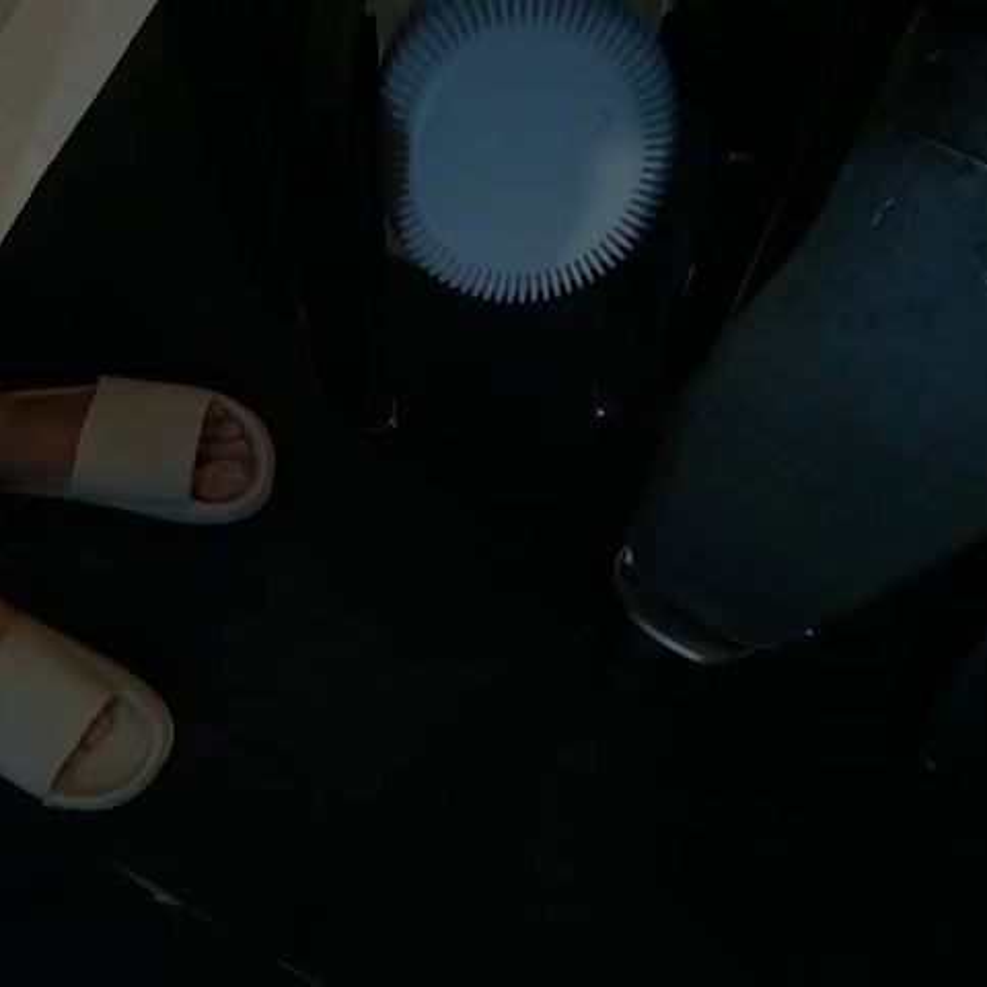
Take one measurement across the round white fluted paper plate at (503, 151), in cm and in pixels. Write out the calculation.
Real size ≈ 2.6 cm
Opposite edges: (391, 151), (673, 151)
Apparent size = 673 - 391 = 282 px
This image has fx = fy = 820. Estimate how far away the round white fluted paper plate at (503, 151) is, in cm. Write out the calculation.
Distance from the camera = focal length · real size / apparent size = 820 · 2.6 / 282 = 7.6 cm
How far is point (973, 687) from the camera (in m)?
0.538
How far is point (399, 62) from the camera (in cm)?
7.1
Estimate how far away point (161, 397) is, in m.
0.576
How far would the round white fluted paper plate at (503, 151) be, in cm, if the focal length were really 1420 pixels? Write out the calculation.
Distance from the camera = focal length · real size / apparent size = 1420 · 2.6 / 282 = 13.1 cm
